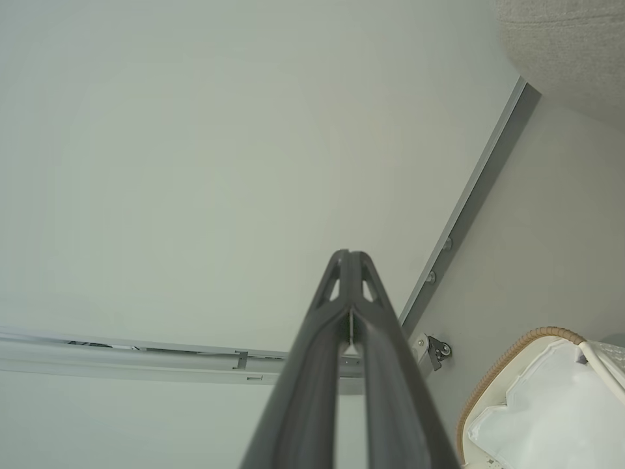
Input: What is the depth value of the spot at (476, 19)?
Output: 51.2 cm.
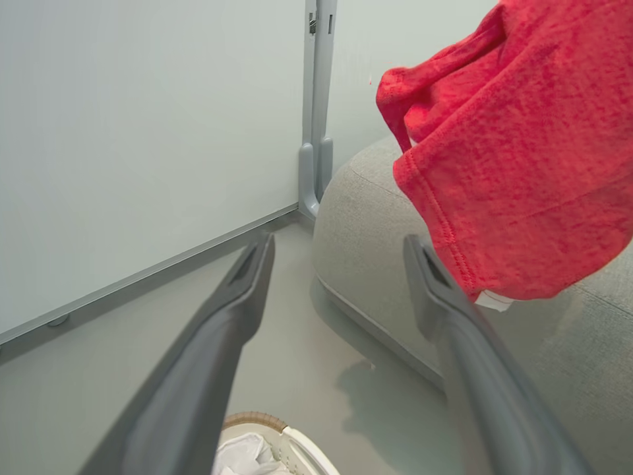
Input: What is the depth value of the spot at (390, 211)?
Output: 43.5 cm.
